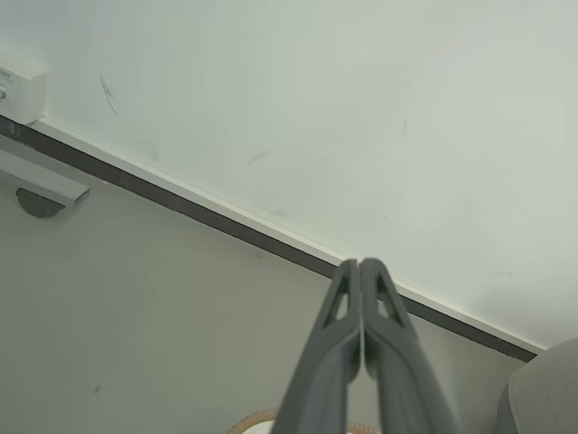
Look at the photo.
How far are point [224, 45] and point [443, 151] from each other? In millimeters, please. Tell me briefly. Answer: About 396 mm apart.
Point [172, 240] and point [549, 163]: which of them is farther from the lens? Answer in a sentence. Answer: That's point [172, 240].
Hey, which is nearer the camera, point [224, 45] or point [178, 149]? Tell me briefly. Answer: Point [224, 45], it seems.
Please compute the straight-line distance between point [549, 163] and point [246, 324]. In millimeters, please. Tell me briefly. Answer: Estimated: 611 mm.
